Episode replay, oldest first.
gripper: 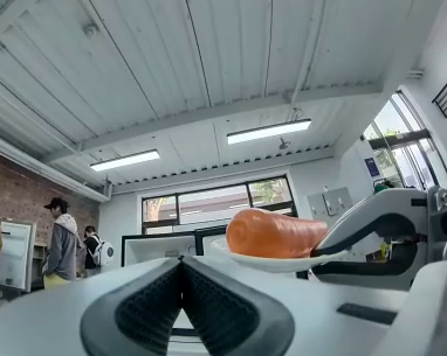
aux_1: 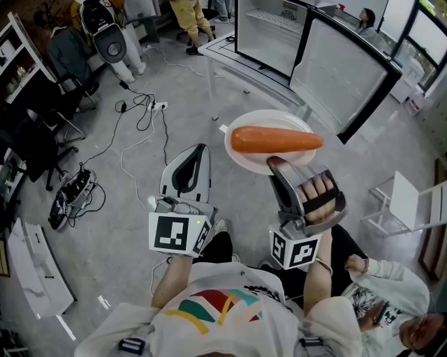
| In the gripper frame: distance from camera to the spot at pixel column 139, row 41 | 1.24 meters |
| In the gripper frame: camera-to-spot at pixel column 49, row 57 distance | 0.97 meters |
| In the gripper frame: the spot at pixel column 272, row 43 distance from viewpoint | 1.59 meters |
